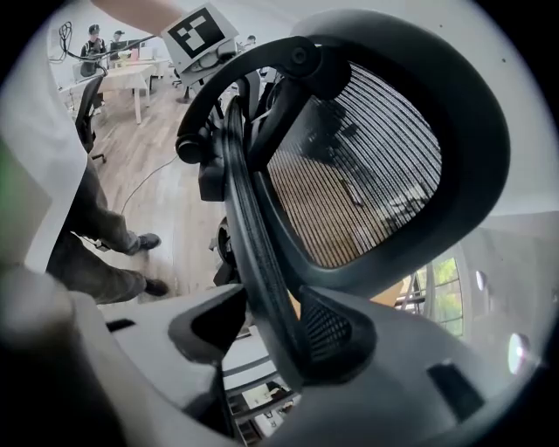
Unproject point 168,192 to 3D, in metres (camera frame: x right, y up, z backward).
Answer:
(-1.012, 0.285, -1.010)

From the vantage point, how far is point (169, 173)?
1075 mm

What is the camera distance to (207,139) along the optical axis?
0.827 feet

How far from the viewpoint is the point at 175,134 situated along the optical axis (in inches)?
50.16

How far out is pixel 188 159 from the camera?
0.873 ft

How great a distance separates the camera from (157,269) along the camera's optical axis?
735mm

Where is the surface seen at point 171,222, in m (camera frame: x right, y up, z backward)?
(-0.881, 0.006, -0.935)

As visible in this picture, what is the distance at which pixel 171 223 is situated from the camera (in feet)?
3.049

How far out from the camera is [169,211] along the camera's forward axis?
0.959m

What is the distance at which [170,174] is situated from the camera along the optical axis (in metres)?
1.085

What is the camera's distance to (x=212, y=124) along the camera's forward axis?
25.7 cm

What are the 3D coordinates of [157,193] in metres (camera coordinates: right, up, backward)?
(-1.085, 0.271, -0.945)
